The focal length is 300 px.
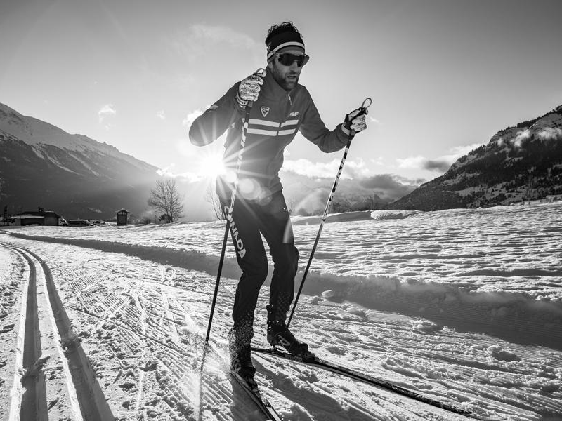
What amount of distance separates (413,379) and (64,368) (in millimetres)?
2450

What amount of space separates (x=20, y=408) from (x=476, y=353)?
326cm

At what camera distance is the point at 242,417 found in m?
1.69

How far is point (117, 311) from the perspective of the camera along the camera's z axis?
11.6 feet

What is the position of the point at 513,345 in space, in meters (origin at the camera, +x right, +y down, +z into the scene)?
(2.10, 1.22, 2.70)

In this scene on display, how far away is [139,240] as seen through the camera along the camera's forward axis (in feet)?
49.1

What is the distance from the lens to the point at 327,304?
167 inches

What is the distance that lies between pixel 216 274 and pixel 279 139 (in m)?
4.58

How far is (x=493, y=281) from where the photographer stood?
402 cm

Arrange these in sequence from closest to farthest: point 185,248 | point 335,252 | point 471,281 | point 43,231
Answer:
point 471,281
point 335,252
point 185,248
point 43,231

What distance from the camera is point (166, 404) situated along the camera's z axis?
178cm

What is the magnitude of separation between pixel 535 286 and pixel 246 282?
141 inches

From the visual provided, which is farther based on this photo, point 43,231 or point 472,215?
point 43,231

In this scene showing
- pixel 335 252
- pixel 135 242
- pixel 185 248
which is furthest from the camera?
pixel 135 242

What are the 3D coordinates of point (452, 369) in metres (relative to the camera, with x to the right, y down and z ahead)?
(1.31, 1.21, 2.28)

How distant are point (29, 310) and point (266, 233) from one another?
3.11 m

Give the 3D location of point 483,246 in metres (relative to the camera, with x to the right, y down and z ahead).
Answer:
(4.46, 0.79, 6.60)

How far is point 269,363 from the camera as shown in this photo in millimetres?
2345

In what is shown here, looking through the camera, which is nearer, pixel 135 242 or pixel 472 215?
pixel 135 242

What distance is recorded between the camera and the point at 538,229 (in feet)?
27.8

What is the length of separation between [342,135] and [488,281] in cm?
294

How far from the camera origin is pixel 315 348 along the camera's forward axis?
2703mm

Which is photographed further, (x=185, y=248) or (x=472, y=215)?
(x=472, y=215)
